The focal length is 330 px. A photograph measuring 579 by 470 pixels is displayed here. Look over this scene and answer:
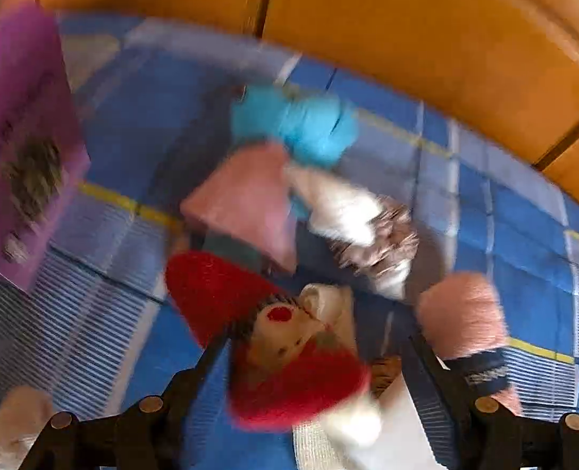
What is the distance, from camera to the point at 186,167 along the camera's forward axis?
0.709ft

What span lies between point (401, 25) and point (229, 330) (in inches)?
12.52

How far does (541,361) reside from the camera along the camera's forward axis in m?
0.20

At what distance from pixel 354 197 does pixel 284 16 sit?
0.26 m

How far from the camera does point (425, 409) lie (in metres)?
0.08

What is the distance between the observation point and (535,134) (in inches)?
11.64

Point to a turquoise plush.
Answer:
(299,120)

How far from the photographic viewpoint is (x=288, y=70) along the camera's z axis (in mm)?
287

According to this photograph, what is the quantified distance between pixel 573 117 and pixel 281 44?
351mm

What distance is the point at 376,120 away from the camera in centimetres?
27.5

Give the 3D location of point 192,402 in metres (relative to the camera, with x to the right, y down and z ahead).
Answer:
(-0.026, 0.043, 0.075)

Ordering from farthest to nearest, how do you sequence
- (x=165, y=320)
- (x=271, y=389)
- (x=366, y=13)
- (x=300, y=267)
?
(x=366, y=13)
(x=300, y=267)
(x=165, y=320)
(x=271, y=389)

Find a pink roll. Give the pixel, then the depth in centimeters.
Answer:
(463,317), 16.3 centimeters

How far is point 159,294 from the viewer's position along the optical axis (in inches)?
6.87

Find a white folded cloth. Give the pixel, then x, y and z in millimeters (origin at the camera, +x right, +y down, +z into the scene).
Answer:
(405, 460), at (48, 98, 111)

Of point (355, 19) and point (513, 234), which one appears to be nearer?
point (513, 234)

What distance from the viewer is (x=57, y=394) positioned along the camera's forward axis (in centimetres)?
13.4

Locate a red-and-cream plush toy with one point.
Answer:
[288,349]

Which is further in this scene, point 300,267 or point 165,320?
point 300,267

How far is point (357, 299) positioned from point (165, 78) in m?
0.24

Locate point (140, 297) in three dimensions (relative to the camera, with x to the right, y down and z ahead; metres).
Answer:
(-0.086, 0.034, 0.171)
